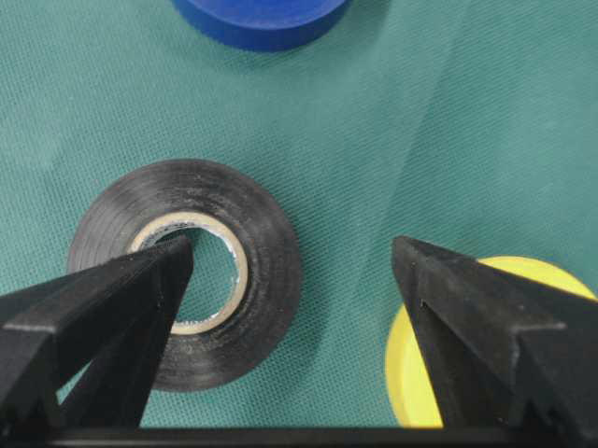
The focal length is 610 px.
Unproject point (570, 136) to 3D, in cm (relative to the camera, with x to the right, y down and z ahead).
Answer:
(10.0, -3.5, 22.1)

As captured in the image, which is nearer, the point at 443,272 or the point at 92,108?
the point at 443,272

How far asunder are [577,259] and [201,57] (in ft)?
0.492

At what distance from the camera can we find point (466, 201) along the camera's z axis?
0.701 feet

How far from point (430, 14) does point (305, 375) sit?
13.7 centimetres

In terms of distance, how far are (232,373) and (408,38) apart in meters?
0.133

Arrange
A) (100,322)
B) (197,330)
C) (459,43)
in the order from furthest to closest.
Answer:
(459,43)
(197,330)
(100,322)

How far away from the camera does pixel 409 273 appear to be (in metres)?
0.141

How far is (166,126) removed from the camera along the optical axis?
0.673ft

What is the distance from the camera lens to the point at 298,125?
0.691 feet

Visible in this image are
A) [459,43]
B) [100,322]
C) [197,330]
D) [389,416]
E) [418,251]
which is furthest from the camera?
[459,43]

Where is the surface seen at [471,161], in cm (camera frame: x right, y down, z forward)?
(6.3, -2.6, 21.6)

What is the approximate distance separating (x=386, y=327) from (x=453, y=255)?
7.9cm

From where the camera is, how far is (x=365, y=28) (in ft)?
0.715

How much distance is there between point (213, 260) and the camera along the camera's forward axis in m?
0.201

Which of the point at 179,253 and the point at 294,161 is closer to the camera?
the point at 179,253

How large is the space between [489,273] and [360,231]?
0.312 ft

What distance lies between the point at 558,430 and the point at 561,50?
0.186 m

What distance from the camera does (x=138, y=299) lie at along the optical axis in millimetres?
121

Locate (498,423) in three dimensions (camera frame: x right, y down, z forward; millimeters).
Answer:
(38, 36, 114)

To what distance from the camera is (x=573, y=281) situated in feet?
0.635

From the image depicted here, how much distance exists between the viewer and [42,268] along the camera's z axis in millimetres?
195

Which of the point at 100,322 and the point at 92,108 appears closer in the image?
the point at 100,322
